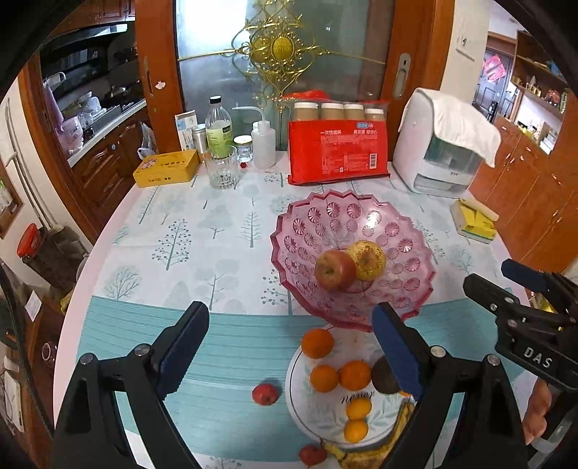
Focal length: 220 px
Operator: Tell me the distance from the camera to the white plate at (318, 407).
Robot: That's 24 cm.
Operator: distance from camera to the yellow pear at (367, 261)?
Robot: Close to 34 cm.
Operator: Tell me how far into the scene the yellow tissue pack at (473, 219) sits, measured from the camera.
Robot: That's 43 cm.
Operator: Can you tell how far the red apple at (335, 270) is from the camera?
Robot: Close to 31 cm.
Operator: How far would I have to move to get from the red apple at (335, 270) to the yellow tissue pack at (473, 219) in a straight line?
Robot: Roughly 44 cm in a straight line.
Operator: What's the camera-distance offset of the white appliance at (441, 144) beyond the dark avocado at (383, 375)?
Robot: I'd say 20 cm.
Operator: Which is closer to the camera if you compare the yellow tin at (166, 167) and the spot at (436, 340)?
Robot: I'd say the spot at (436, 340).
